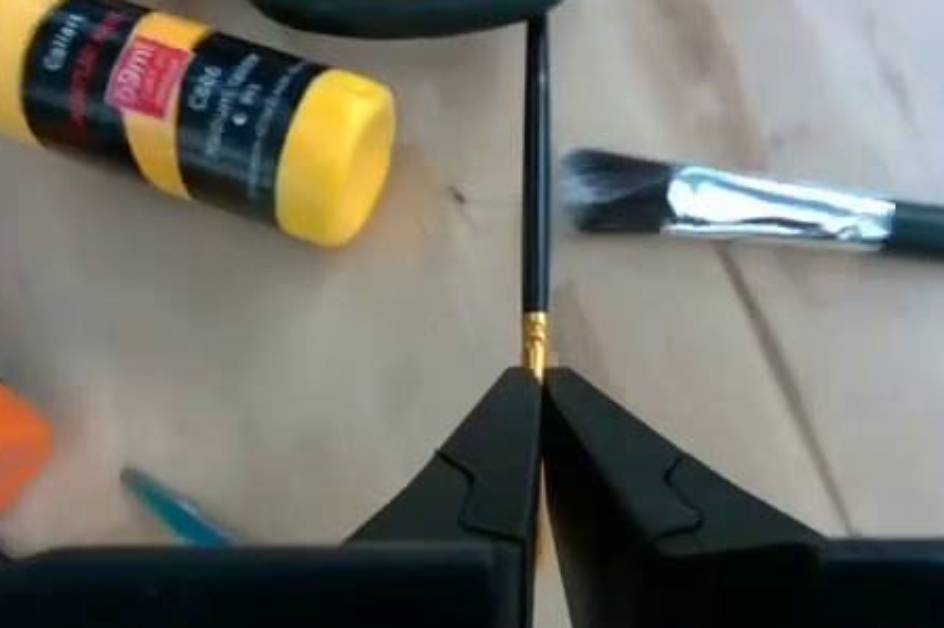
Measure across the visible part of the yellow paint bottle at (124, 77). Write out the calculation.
Physical size ≈ 2.9 cm
Endpoints: (98, 157), (147, 9)
Size in pixels = √((147 - 98)² + (157 - 9)²) = 156 px
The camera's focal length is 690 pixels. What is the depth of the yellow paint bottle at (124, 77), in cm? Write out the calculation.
Distance from the camera = focal length · physical size / size in pixels = 690 · 2.9 / 156 = 12.8 cm
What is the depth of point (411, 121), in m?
0.15
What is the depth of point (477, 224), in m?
0.15
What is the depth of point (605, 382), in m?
0.15
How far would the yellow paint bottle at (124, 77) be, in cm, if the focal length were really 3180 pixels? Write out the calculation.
Distance from the camera = focal length · physical size / size in pixels = 3180 · 2.9 / 156 = 59.1 cm
